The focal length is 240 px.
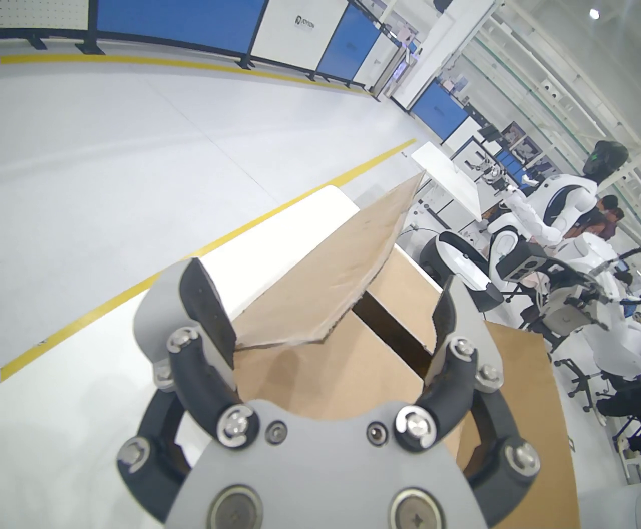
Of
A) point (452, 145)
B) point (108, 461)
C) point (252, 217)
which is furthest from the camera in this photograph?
point (452, 145)

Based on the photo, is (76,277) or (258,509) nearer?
(258,509)

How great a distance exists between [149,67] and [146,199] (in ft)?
4.45

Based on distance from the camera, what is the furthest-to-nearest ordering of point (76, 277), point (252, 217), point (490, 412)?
point (252, 217), point (76, 277), point (490, 412)

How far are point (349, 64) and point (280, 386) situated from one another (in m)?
5.00

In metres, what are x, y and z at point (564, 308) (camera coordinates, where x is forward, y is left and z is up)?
(0.323, -0.340, -0.063)

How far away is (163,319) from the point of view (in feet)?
0.25

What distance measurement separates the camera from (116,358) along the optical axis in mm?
254

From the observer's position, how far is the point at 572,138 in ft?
15.53

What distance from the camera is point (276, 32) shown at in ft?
7.90

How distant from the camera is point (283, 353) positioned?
191 millimetres

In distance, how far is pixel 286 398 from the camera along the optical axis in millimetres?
173

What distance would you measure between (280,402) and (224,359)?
0.358 ft

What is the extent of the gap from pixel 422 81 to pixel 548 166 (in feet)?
11.21

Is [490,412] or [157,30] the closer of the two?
[490,412]

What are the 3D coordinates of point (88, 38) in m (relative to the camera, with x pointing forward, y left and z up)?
(1.333, 1.533, 1.453)

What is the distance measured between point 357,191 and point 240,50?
6.129ft

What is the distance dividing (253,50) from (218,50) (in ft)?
1.44

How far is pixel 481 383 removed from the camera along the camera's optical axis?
3.04 inches

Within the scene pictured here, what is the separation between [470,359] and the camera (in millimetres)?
80

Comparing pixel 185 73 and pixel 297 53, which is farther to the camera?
pixel 297 53

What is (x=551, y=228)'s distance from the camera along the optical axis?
4.315 ft

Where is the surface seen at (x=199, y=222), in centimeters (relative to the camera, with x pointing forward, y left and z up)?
(116.6, 62.9, 21.0)
